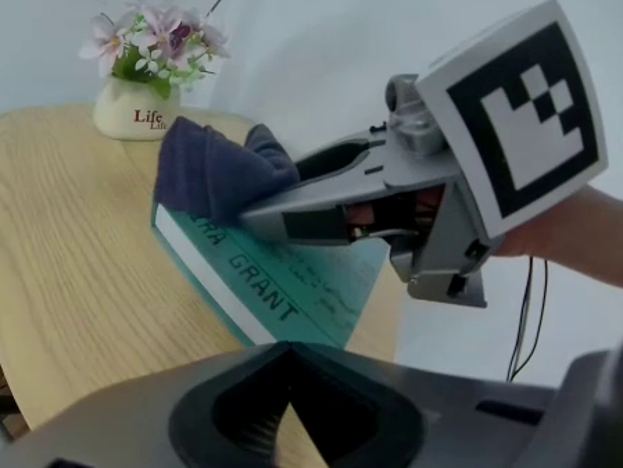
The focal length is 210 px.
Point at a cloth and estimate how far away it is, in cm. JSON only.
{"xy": [207, 170], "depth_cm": 12.5}
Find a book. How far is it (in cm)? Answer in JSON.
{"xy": [274, 282], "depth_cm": 13.5}
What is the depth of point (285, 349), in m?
0.078
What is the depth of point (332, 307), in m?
0.144
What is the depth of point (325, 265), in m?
0.174
